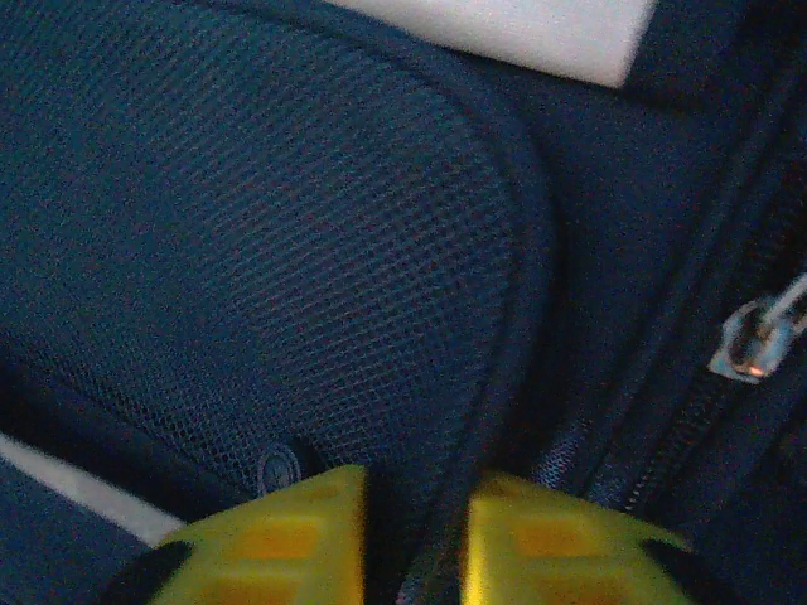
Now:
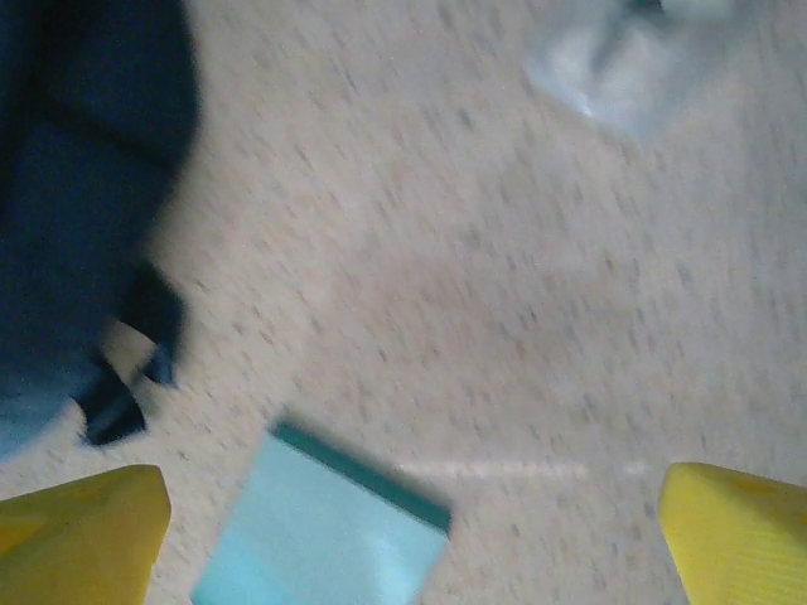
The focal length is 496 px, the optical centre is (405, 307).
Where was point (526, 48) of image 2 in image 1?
out of view
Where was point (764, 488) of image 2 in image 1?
on the gripper
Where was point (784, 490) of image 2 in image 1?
on the gripper
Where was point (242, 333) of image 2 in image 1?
out of view
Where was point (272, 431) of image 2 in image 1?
out of view
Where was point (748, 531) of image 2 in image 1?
on the gripper
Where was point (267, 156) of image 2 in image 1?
out of view
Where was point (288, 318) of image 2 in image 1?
out of view
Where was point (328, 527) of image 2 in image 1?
out of view
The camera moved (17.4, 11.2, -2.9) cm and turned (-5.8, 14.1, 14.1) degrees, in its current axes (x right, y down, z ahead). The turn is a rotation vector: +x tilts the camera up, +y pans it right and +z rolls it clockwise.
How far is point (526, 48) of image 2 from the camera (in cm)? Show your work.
In image 1: out of view, so can't triangulate
Estimated depth ≈ 14.7 cm
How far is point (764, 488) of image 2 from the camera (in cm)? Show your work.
In image 1: it moves with the camera, so can't triangulate
Estimated depth ≈ 7.7 cm
